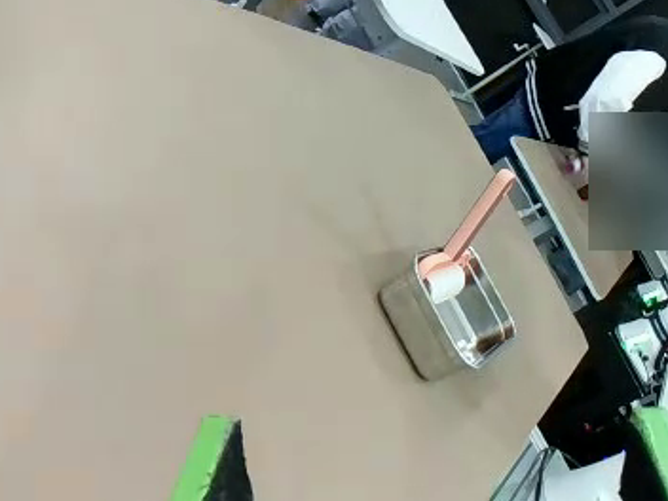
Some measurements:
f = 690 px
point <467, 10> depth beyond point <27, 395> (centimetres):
411.3
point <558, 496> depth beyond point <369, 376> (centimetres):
45.5
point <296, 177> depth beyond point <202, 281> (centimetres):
17.9
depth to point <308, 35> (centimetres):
86.3
